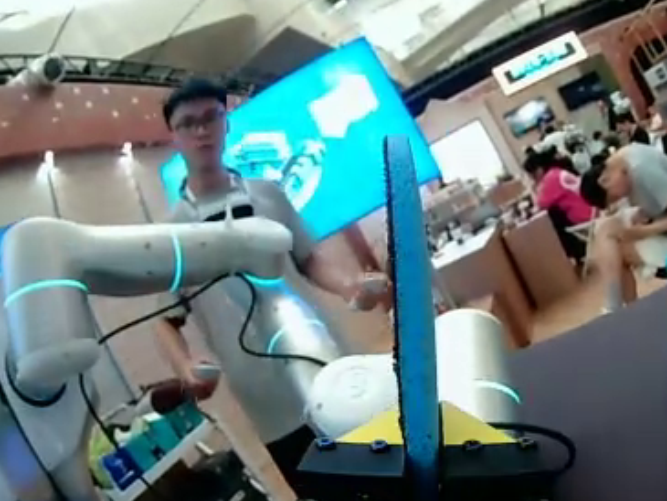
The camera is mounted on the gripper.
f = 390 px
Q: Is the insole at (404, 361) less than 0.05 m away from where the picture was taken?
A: no
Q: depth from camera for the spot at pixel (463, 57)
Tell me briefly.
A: Estimated at 5.79 m.
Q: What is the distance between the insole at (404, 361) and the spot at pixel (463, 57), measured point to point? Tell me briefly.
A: Approximately 6.95 m.
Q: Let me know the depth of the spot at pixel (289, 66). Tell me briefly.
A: Somewhere near 5.73 m.
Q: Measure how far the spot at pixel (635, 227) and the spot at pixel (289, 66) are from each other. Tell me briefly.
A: It's about 5.67 m.
